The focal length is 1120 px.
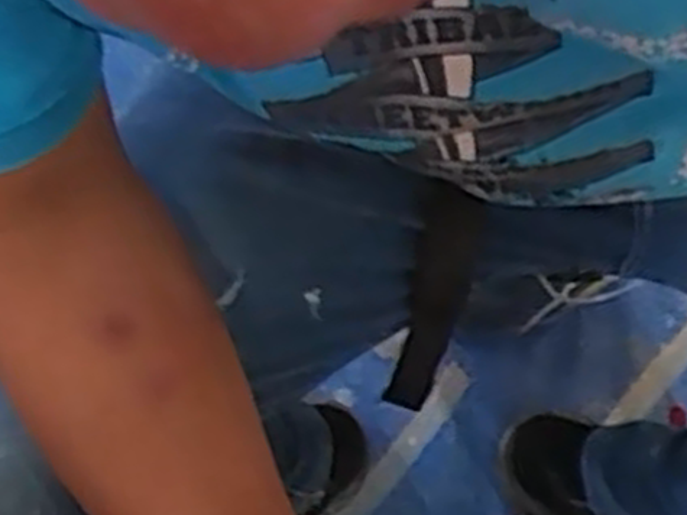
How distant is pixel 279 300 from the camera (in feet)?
1.702

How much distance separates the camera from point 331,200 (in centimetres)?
51.7

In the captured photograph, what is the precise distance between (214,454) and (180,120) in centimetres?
17.6

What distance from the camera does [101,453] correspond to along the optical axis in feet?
1.314

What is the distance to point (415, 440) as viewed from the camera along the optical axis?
0.957 m

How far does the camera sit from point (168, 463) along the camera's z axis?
402 mm

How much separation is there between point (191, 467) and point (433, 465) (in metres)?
0.562

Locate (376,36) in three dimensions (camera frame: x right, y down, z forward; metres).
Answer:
(0.011, -0.075, 0.400)

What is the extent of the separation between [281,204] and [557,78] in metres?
0.155

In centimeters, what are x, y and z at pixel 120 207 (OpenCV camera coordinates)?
(-8.6, -1.9, 43.1)

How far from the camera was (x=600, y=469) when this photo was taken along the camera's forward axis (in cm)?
82.9

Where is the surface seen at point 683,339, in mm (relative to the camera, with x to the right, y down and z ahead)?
(295, 74, 1000)

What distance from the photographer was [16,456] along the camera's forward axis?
0.457 meters

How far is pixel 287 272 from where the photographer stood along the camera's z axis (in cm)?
51.6

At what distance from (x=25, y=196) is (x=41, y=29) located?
6.6 centimetres

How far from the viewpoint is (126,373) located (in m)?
0.411
